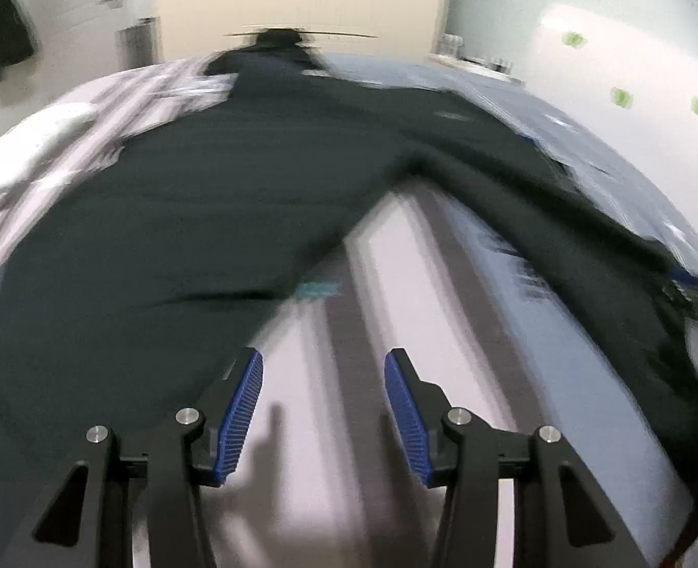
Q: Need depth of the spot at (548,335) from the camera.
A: Its depth is about 0.206 m.
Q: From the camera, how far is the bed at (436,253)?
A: That's 0.246 m.
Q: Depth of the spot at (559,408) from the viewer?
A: About 0.167 m.
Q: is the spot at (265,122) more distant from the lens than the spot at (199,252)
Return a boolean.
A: true
